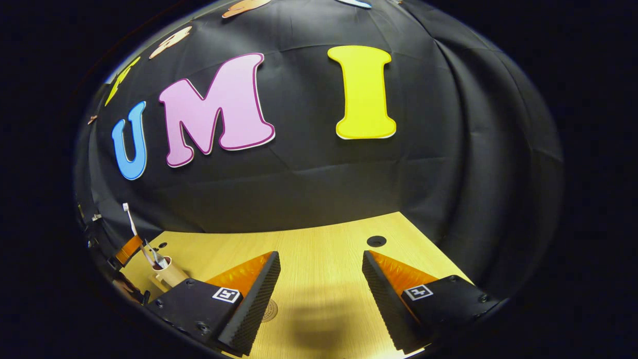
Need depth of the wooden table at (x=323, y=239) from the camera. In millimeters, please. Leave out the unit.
448
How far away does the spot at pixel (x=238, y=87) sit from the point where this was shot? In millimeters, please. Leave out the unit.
323
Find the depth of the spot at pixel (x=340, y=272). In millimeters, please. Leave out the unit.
308
